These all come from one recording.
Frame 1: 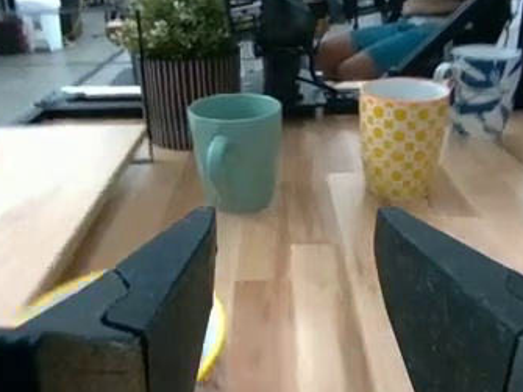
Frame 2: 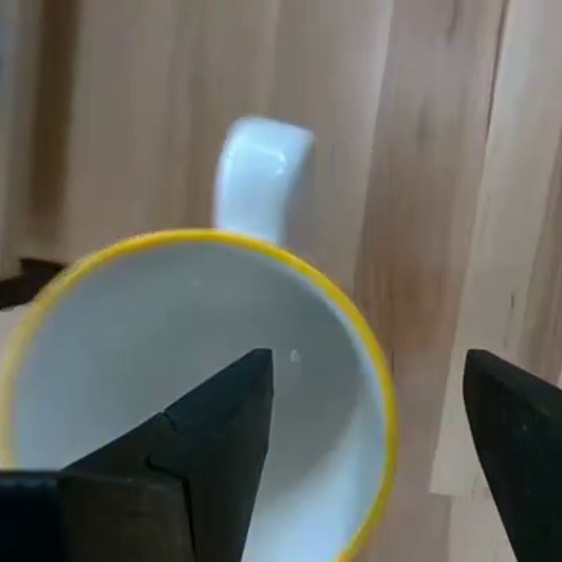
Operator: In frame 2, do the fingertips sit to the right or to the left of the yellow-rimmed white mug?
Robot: right
